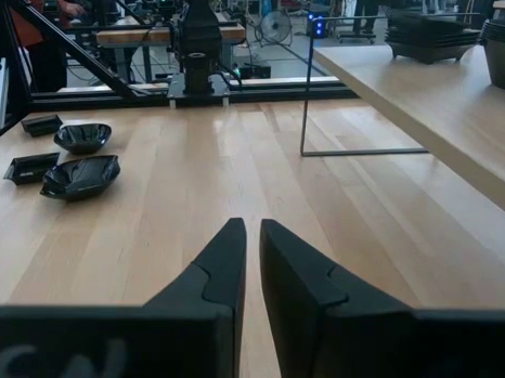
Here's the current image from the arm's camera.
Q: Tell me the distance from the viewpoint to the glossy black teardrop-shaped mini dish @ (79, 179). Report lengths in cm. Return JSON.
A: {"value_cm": 43.6}
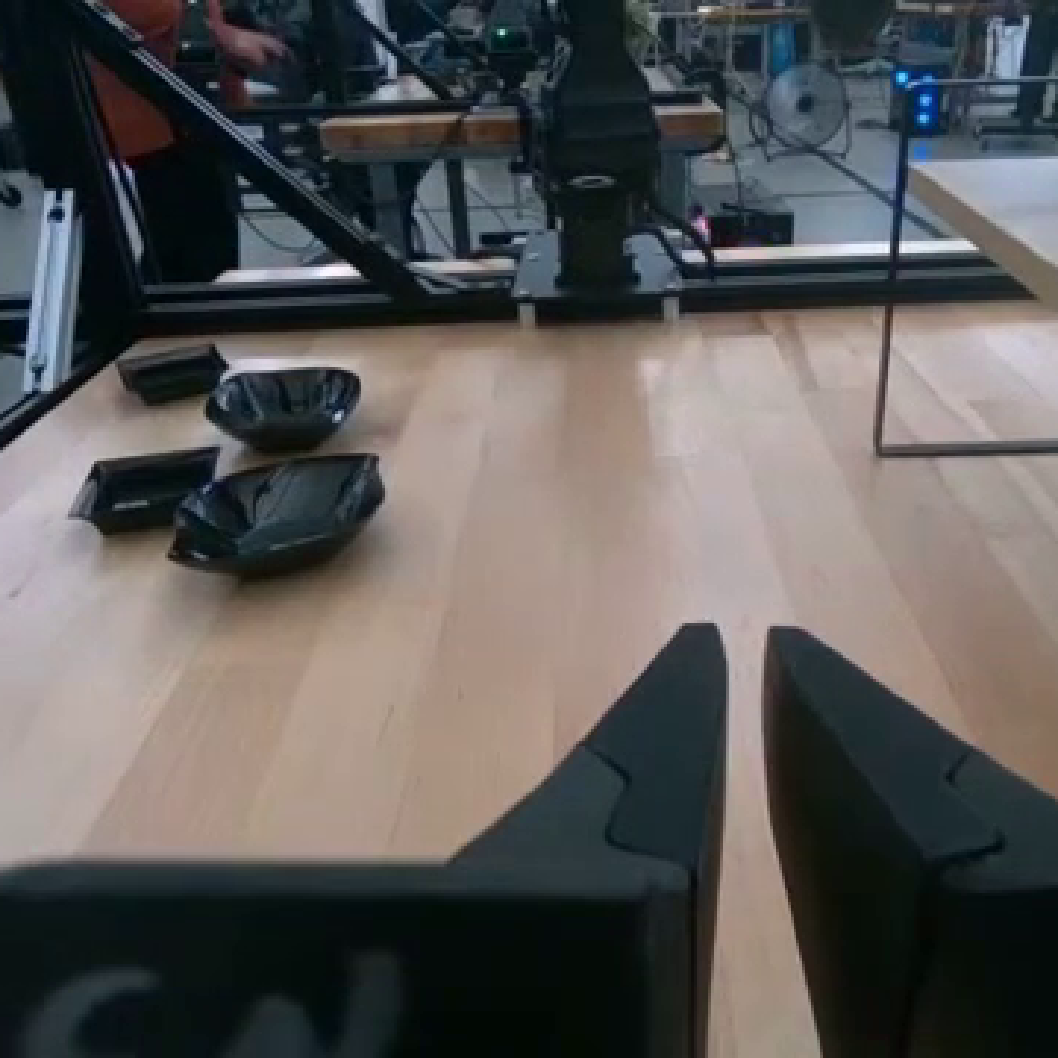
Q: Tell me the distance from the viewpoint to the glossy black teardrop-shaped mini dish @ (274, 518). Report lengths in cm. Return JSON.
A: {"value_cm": 43.6}
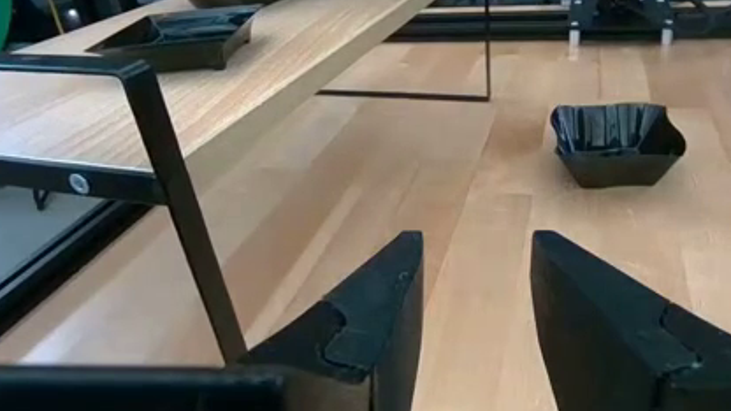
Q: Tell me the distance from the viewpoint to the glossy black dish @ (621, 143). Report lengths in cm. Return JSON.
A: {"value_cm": 41.8}
